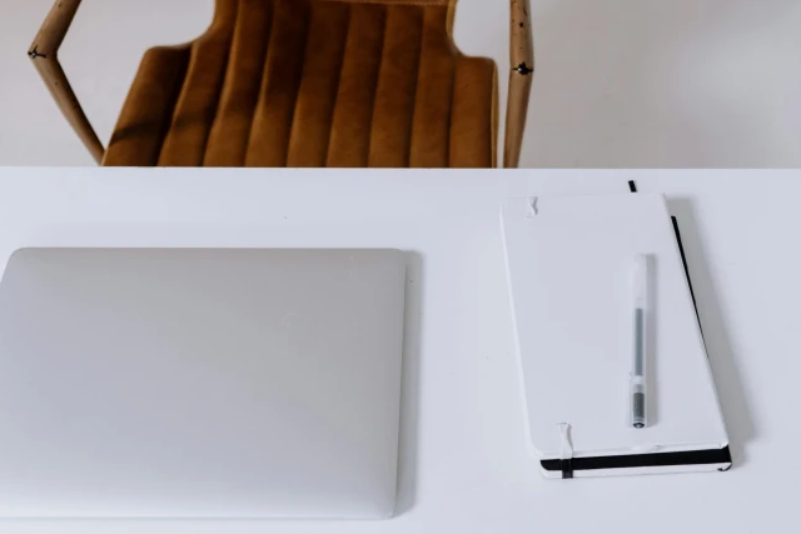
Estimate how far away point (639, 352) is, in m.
0.694
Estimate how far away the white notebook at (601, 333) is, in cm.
70.5
